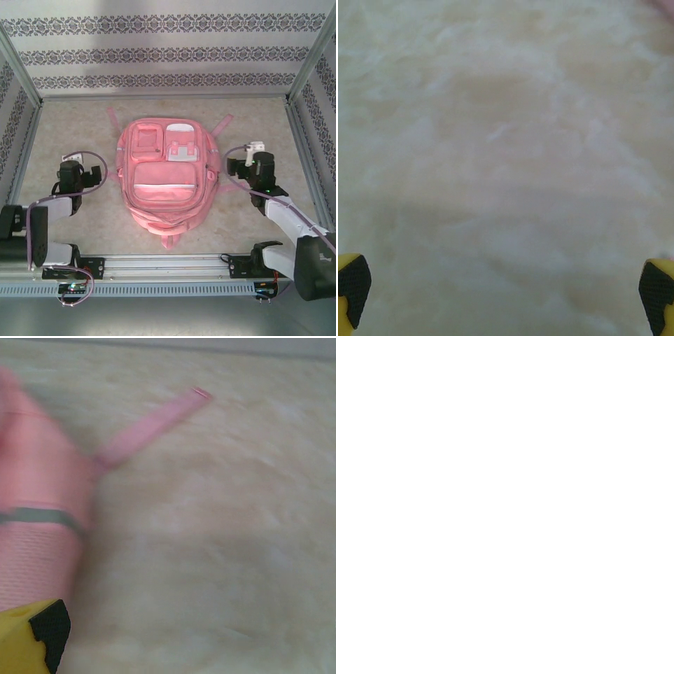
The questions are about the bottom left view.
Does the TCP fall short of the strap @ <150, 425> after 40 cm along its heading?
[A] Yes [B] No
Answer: [B] No
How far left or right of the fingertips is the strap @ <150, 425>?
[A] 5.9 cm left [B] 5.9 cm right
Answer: [A] 5.9 cm left
